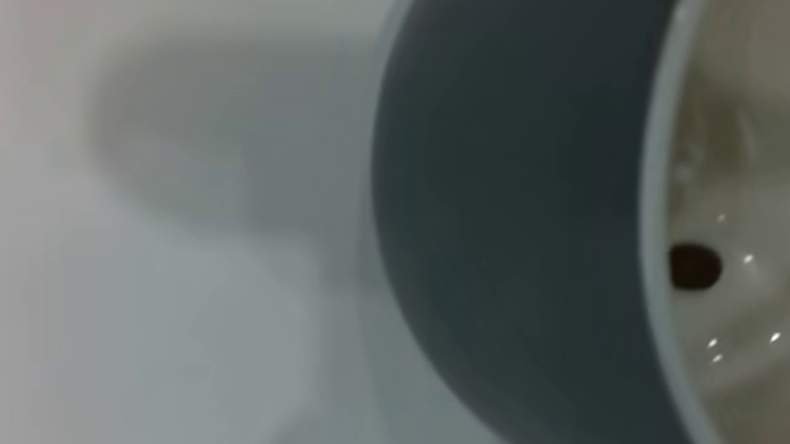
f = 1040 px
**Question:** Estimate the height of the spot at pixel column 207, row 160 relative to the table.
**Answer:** 0.0 centimeters.

